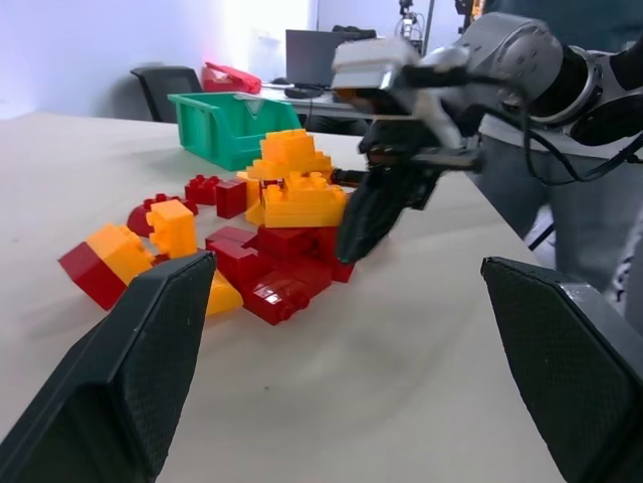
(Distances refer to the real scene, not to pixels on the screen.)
* **distance between pixel (327, 226) and pixel (396, 180):** 5.7 cm
* **camera range to pixel (327, 226):** 27.7 cm
* **depth to pixel (396, 180):** 25.6 cm
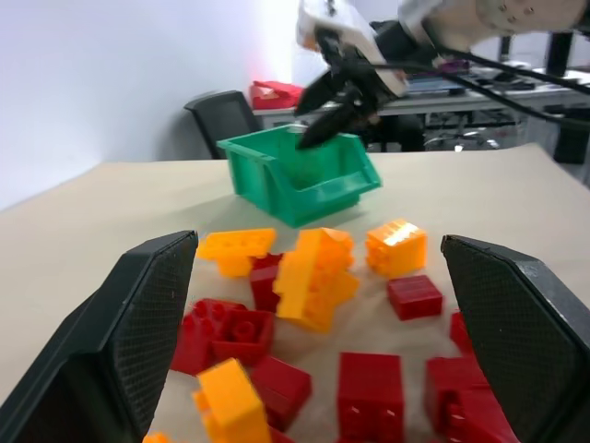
* **distance between pixel (266, 205) and pixel (494, 255):** 42.4 cm
* **camera range to pixel (402, 329):** 26.7 cm
* **depth to pixel (353, 91):** 32.6 cm
